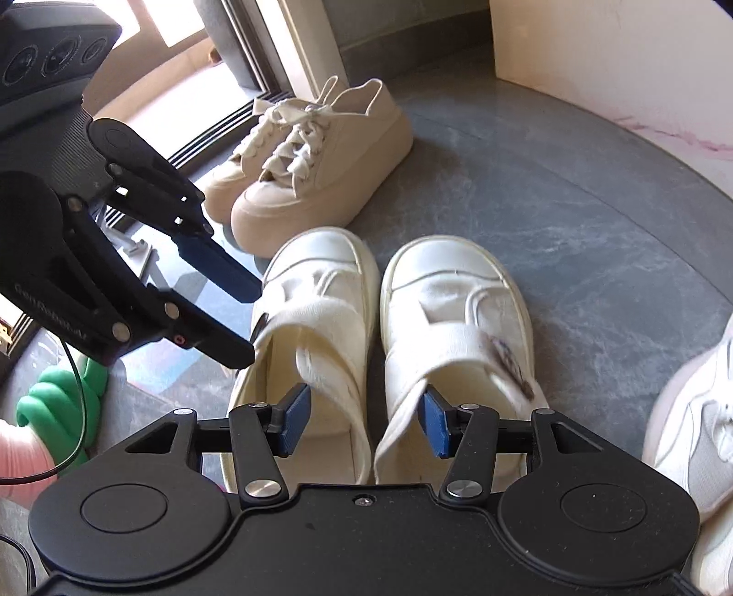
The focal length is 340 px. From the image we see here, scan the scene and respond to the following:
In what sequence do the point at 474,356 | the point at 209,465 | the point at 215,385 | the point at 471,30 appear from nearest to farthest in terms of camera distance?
the point at 474,356 < the point at 209,465 < the point at 215,385 < the point at 471,30

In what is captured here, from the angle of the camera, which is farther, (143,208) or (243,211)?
(243,211)

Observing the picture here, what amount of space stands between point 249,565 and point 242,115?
708 millimetres

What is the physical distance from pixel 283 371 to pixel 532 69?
569 mm

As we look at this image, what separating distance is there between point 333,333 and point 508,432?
0.11 m

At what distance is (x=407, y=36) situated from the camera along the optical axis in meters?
0.49

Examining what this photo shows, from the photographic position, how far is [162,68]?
114.9 centimetres

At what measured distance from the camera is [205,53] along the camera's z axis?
4.029ft

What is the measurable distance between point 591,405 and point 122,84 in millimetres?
1958

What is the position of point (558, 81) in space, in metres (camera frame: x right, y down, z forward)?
(0.298, -0.349, 0.384)

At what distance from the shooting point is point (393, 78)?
0.54m

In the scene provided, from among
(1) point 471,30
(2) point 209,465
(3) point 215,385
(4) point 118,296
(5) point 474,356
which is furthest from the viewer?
(1) point 471,30

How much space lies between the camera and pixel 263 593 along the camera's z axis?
1.25 inches

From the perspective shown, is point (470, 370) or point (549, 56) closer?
point (470, 370)

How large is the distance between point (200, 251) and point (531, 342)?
20.5 centimetres

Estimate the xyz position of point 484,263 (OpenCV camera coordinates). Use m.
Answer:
(0.082, -0.030, 0.228)

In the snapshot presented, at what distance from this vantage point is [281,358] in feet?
0.53

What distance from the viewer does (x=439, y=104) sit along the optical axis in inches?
17.57

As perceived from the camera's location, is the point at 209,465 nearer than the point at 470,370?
No

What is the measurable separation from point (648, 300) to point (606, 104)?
0.33 meters

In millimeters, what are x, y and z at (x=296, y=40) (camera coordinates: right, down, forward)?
(-113, -425, 418)

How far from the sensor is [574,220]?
284 millimetres

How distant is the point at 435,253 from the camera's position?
236mm
